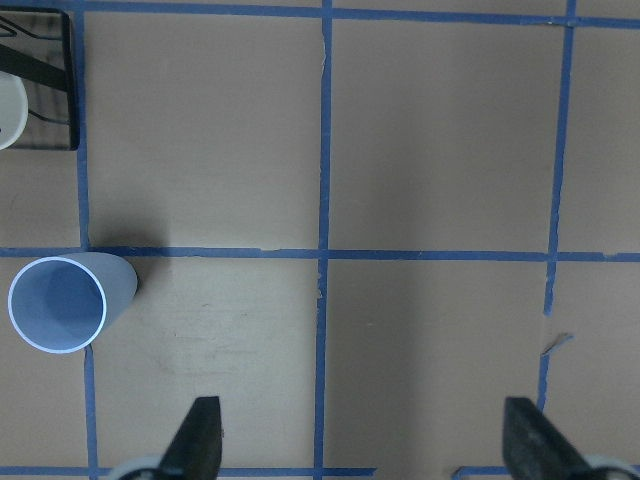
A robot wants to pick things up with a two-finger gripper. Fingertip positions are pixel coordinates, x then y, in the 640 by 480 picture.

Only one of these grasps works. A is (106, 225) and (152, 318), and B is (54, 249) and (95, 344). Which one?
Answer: B

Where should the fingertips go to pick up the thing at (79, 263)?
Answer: [[49, 251], [98, 343]]

